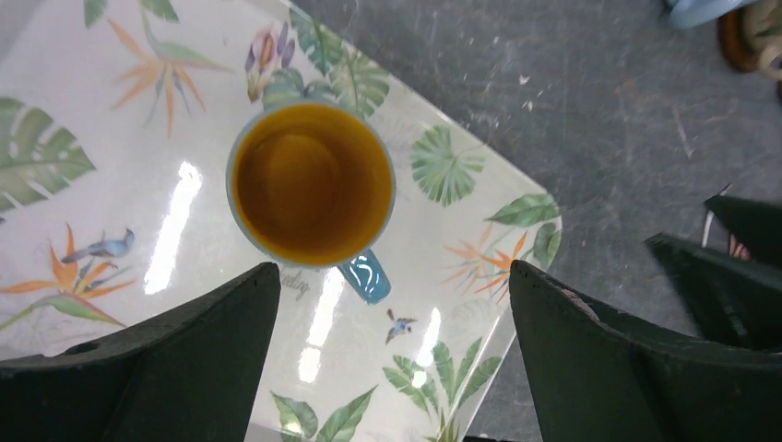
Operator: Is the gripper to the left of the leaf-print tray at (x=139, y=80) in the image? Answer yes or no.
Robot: no
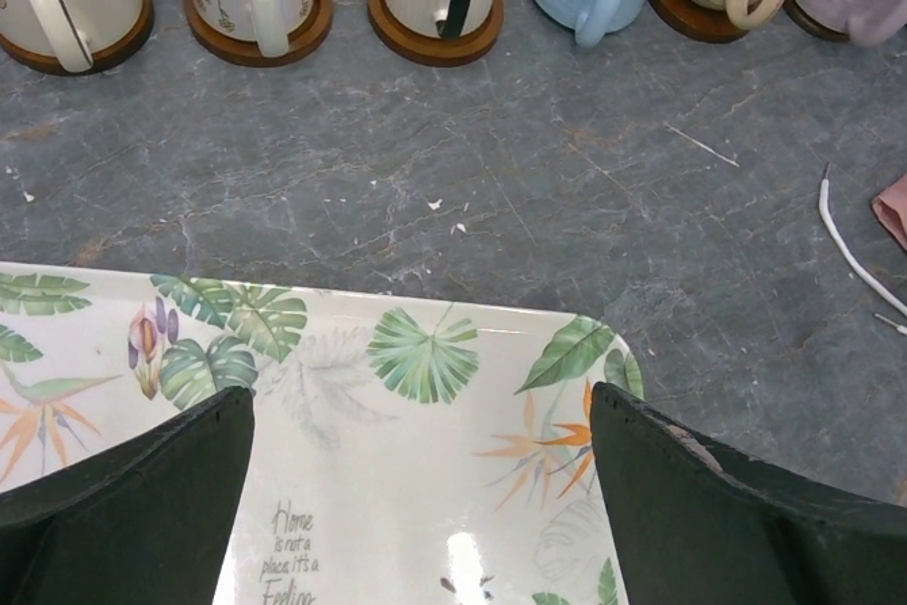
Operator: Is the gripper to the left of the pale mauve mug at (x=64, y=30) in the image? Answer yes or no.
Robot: no
